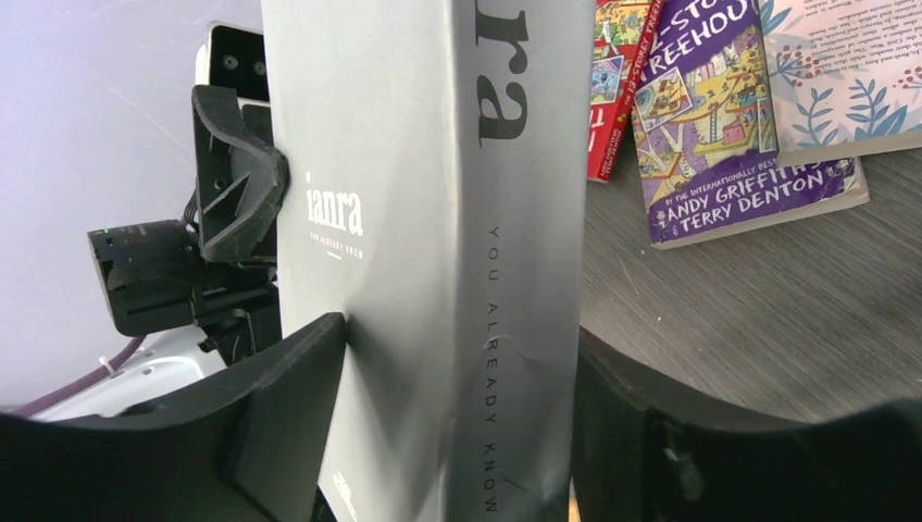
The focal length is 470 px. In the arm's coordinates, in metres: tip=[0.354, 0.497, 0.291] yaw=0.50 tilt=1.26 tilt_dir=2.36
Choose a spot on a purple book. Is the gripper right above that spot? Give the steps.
Purple book: at (719, 189)
Where the gripper would land: (445, 323)
Gap right in the picture ~ 0.038 m
Gap up in the picture ~ 0.118 m
Picture right, in the arm's axes = (cos(yaw), sin(yaw)) = (cos(0.50), sin(0.50)) = (0.878, 0.479)
Picture up, in the arm's axes = (-sin(yaw), cos(yaw)) = (-0.479, 0.878)
Move = gap right * picture right + gap up * picture up = 0.038 * (0.878, 0.479) + 0.118 * (-0.479, 0.878) = (-0.023, 0.122) m
New position = tip + move = (0.354, 0.497) + (-0.023, 0.122) = (0.331, 0.619) m
Distance to move = sqrt((-0.023)**2 + 0.122**2) = 0.124 m
Lined up (within 0.02 m)? 0.124 >= 0.02, so no
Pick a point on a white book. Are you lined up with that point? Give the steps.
White book: at (431, 91)
Where the gripper would land: (445, 323)
Gap right in the picture ~ 0.047 m (measured parallel to the ground, though from here the point appears left of the landing spot)
Gap up in the picture ~ 0.032 m
Picture right, in the arm's axes = (cos(yaw), sin(yaw)) = (cos(0.50), sin(0.50)) = (0.878, 0.479)
Picture up, in the arm's axes = (-sin(yaw), cos(yaw)) = (-0.479, 0.878)
Move = gap right * picture right + gap up * picture up = 0.047 * (0.878, 0.479) + 0.032 * (-0.479, 0.878) = (0.026, 0.051) m
New position = tip + move = (0.354, 0.497) + (0.026, 0.051) = (0.380, 0.548) m
Distance to move = sqrt(0.026**2 + 0.051**2) = 0.057 m
Lined up (within 0.02 m)? 0.057 >= 0.02, so no
